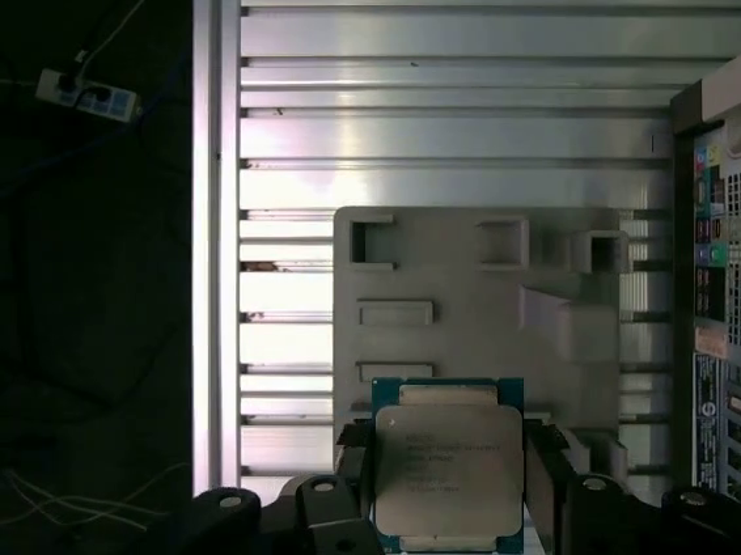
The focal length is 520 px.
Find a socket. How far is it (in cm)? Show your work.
Location: (121, 106)
Edge pixels: (38, 83), (138, 109)
Size in pixels = sqrt((138 - 38)^2 + (109 - 83)^2) = 103 px
Actual size ≈ 24.0 cm
Depth = focal length * actual size / size in pixels = 520 * 24.0 / 103 = 121.2 cm
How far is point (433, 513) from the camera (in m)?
0.144
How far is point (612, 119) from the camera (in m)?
0.399
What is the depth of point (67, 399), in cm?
119.6
